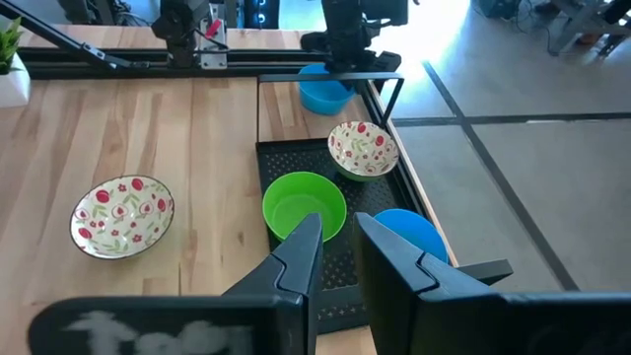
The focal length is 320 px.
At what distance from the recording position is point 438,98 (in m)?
2.174

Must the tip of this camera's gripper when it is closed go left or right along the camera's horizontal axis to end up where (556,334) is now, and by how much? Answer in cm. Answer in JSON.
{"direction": "right", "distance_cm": 1.8}

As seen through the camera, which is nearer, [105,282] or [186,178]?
[105,282]

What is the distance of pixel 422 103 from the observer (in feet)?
6.944

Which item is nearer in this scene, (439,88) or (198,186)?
(198,186)

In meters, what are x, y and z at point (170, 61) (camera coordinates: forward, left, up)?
(0.630, 0.284, 0.226)

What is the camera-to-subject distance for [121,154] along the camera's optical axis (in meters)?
0.522

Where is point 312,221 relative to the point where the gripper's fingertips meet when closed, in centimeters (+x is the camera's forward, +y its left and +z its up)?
(-1.1, 1.1, 0.5)

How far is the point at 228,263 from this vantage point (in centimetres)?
44.0

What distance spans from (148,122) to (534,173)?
6.696 ft

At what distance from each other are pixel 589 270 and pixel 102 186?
196.2cm

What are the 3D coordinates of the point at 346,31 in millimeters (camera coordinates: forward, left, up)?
(497, -51, 225)

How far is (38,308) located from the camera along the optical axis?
0.376 metres

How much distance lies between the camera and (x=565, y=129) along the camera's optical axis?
2.162 meters

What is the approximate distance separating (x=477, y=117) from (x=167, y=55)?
199.5 centimetres

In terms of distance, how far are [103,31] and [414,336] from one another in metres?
0.884

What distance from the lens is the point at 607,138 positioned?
216.3 centimetres

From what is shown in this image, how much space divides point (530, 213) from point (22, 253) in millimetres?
1966

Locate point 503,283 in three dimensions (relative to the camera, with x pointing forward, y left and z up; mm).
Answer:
(1391, -828, -469)

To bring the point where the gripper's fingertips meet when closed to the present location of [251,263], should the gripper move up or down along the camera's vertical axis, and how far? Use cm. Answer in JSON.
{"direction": "down", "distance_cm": 10.2}

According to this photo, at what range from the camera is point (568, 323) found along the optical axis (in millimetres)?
37

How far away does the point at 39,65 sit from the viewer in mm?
606

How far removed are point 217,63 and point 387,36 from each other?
228.1 cm

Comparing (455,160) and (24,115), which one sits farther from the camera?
(455,160)

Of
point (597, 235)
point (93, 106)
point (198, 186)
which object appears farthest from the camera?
point (597, 235)

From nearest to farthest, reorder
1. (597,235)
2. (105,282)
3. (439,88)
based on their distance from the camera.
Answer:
(105,282)
(597,235)
(439,88)

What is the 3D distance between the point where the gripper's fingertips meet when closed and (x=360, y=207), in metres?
0.417
